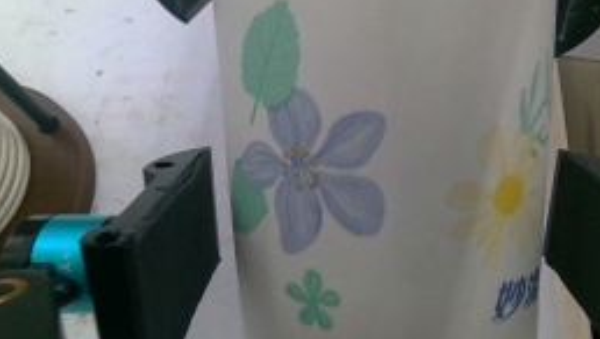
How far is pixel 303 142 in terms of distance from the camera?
0.071 meters

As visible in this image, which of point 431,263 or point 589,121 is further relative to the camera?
point 589,121

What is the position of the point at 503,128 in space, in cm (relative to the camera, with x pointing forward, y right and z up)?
(6.9, 2.9, 0.6)

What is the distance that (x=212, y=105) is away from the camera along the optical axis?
0.230 m

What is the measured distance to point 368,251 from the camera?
0.228ft

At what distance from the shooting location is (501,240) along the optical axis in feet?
0.233

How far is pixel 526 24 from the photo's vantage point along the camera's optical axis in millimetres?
69

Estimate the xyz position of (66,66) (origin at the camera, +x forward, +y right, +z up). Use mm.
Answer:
(249, -110, 49)

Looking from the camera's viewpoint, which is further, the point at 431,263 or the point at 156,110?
the point at 156,110

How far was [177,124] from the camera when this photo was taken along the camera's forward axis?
22.8cm

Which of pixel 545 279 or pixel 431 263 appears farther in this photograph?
pixel 545 279

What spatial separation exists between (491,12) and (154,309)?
0.214 feet

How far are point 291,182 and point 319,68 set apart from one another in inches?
0.66

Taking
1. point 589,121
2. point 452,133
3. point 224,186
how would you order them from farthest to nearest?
point 589,121 → point 224,186 → point 452,133

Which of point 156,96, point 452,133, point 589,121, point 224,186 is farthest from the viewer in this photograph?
point 589,121

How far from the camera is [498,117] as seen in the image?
6.9 cm

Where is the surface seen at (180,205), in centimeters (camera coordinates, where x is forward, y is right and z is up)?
(9.0, -2.1, -0.6)

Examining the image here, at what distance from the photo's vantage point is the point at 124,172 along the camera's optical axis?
0.221 m

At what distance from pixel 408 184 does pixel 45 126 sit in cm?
19.1

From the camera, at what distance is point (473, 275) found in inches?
2.76

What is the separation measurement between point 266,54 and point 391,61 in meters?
0.020

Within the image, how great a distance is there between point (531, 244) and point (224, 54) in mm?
57
